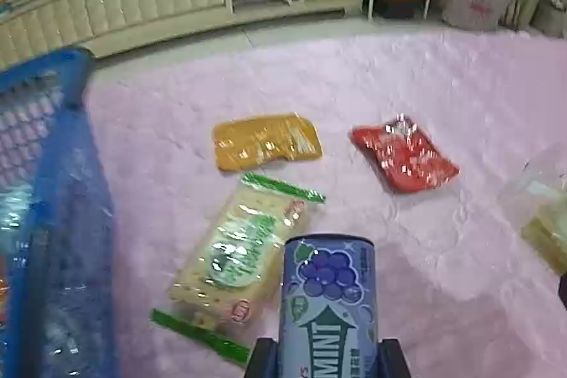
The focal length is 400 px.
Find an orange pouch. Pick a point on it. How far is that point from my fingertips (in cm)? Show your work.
Where the fingertips would meet: pixel (324, 348), depth ≈ 13.1 cm
Orange pouch: pixel (267, 141), depth ≈ 32.2 cm
Ahead = object depth - fingertip depth = 32.2 - 13.1 = 19.1 cm
Right of the fingertips ≈ -4.8 cm
Down from the fingertips ≈ -12.2 cm
Straight-line distance = √(ahead² + right² + down²) = √(19.1² + (-4.8)² + (-12.2)²) = 23.2 cm
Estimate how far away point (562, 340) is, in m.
0.226
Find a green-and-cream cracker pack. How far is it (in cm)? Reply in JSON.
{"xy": [240, 258], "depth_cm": 24.1}
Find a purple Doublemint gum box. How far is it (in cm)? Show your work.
Position in the image: (326, 368)
Edge pixels: (278, 365), (377, 365)
Apparent span = 377 - 278 = 99 px
Physical span ≈ 2.7 cm
Distance = focal length · physical span / apparent span = 400 · 2.7 / 99 = 10.9 cm
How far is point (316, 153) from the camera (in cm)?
31.8
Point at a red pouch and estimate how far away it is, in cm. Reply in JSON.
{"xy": [406, 157], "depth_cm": 31.3}
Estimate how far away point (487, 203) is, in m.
0.298
